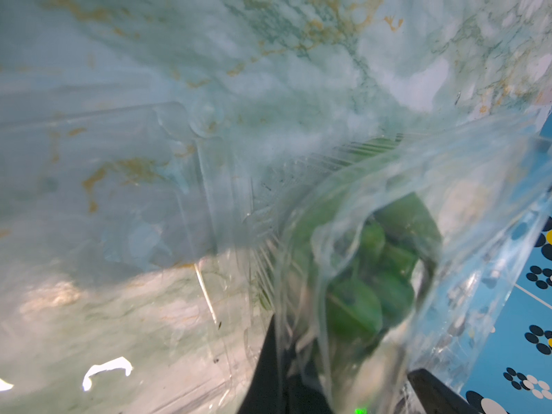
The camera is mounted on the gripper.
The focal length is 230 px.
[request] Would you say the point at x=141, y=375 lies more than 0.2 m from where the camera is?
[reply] No.
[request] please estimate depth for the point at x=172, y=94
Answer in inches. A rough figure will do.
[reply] Roughly 3 in.
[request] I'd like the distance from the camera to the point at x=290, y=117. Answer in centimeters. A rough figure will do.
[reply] Roughly 10 cm.
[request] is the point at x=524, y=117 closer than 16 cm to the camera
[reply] No.
